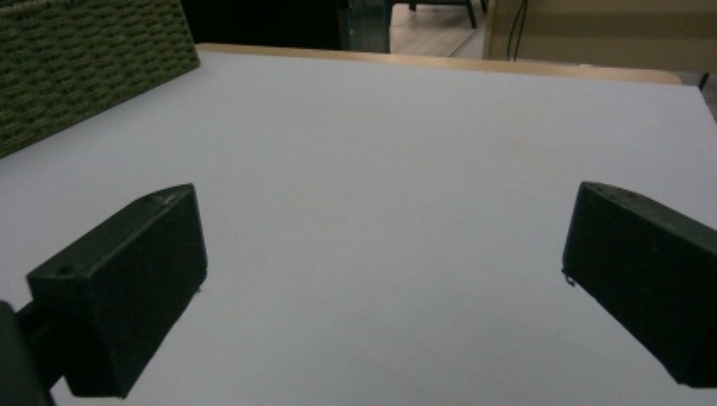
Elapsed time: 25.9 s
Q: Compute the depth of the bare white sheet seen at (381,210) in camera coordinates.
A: 0.245 meters
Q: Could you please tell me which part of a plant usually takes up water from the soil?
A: The roots
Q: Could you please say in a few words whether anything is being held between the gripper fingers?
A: No, nothing is held.
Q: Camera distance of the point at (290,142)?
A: 0.333 meters
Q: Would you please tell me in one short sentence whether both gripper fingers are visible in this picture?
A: Yes, both gripper fingers are visible.
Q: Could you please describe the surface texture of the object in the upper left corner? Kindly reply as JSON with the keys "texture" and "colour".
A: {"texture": "woven", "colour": "green"}
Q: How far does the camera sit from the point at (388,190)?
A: 0.261 meters
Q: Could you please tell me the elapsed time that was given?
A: 25.9 s
